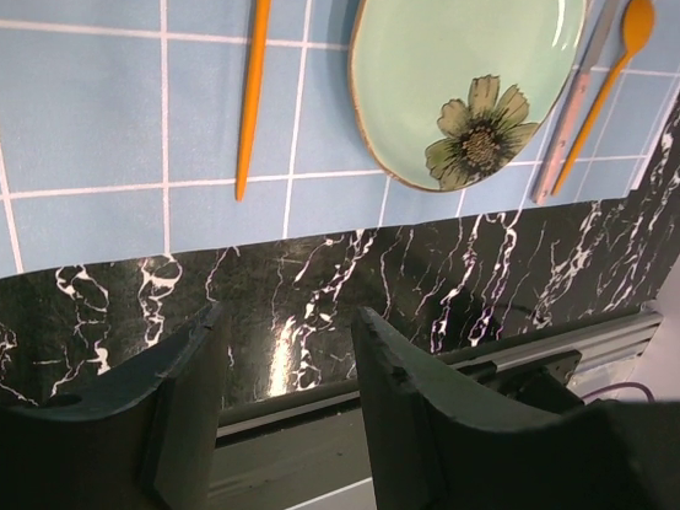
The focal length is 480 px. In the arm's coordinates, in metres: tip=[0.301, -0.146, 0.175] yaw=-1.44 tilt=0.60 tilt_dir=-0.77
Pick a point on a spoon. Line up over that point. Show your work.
Spoon: at (641, 12)
Going straight down, the gripper lands at: (161, 161)
Error right in the picture ≈ 0.403 m
Error up in the picture ≈ 0.073 m
Picture right, in the arm's axes = (cos(yaw), sin(yaw)) = (cos(-1.44), sin(-1.44)) = (0.130, -0.991)
Picture up, in the arm's axes = (-sin(yaw), cos(yaw)) = (0.991, 0.130)
Move = error right · picture right + error up · picture up = 0.403 · (0.130, -0.991) + 0.073 · (0.991, 0.130) = (0.125, -0.390) m
Target = tip + move = (0.301, -0.146) + (0.125, -0.390) = (0.426, -0.536) m
Length of the move = √(0.125² + (-0.390)²) = 0.410 m
Already lined up (within 0.02 m)? 0.410 ≥ 0.02, so no
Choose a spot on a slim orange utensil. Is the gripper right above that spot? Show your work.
Slim orange utensil: at (262, 20)
Going straight down, the gripper lands at: (161, 161)
Error right in the picture ≈ 0.060 m
Error up in the picture ≈ 0.073 m
Picture right, in the arm's axes = (cos(yaw), sin(yaw)) = (cos(-1.44), sin(-1.44)) = (0.130, -0.991)
Picture up, in the arm's axes = (-sin(yaw), cos(yaw)) = (0.991, 0.130)
Move = error right · picture right + error up · picture up = 0.060 · (0.130, -0.991) + 0.073 · (0.991, 0.130) = (0.080, -0.050) m
Target = tip + move = (0.301, -0.146) + (0.080, -0.050) = (0.381, -0.196) m
Length of the move = √(0.080² + (-0.050)²) = 0.094 m
Lined up (within 0.02 m)? 0.094 ≥ 0.02, so no
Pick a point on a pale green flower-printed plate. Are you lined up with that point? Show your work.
Pale green flower-printed plate: at (465, 37)
Going straight down, the gripper lands at: (161, 161)
Error right in the picture ≈ 0.210 m
Error up in the picture ≈ 0.060 m
Picture right, in the arm's axes = (cos(yaw), sin(yaw)) = (cos(-1.44), sin(-1.44)) = (0.130, -0.991)
Picture up, in the arm's axes = (-sin(yaw), cos(yaw)) = (0.991, 0.130)
Move = error right · picture right + error up · picture up = 0.210 · (0.130, -0.991) + 0.060 · (0.991, 0.130) = (0.087, -0.200) m
Target = tip + move = (0.301, -0.146) + (0.087, -0.200) = (0.388, -0.346) m
Length of the move = √(0.087² + (-0.200)²) = 0.218 m
Lined up (within 0.02 m)? 0.218 ≥ 0.02, so no
